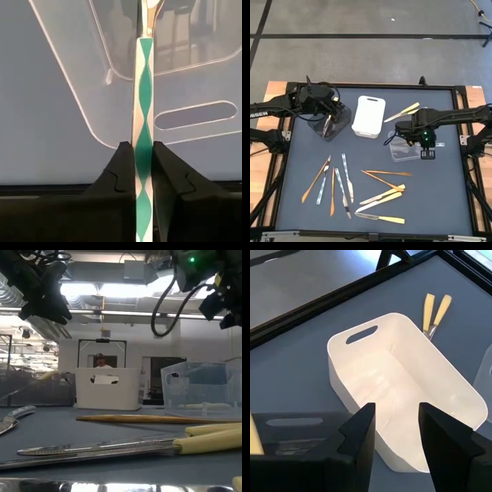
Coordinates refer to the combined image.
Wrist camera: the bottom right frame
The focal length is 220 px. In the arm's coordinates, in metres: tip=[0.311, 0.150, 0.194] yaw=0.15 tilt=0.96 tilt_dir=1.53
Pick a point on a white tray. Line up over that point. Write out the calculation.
White tray: at (401, 385)
Going straight down, the gripper lands at: (342, 474)
Offset right in the image ≈ 0.084 m
Offset up in the image ≈ 0.136 m
Image right, in the arm's axes = (cos(yaw), sin(yaw)) = (cos(0.15), sin(0.15)) = (0.989, 0.149)
Image up, in the arm's axes = (-sin(yaw), cos(yaw)) = (-0.149, 0.989)
Move = offset right × image right + offset up × image up = 0.084 × (0.989, 0.149) + 0.136 × (-0.149, 0.989) = (0.063, 0.147) m
Goal = tip + move = (0.311, 0.150) + (0.063, 0.147) = (0.374, 0.297) m
Distance to move = √(0.063² + 0.147²) = 0.160 m
Already lined up (within 0.02 m)? 0.160 ≥ 0.02, so no
